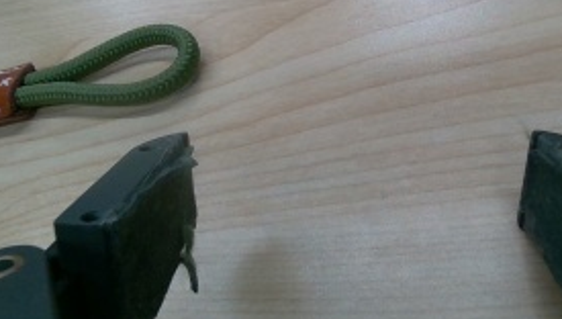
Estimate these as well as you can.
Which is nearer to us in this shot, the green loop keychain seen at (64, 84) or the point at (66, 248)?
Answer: the point at (66, 248)
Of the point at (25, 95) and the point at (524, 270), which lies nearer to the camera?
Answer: the point at (524, 270)
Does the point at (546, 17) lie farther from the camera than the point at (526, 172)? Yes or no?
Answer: yes
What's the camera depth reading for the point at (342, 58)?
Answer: 13.8 cm
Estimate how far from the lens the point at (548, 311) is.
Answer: 8.9 cm
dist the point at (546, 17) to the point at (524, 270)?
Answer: 7.7 cm
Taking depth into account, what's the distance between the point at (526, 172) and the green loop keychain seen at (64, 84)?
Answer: 14.4 cm
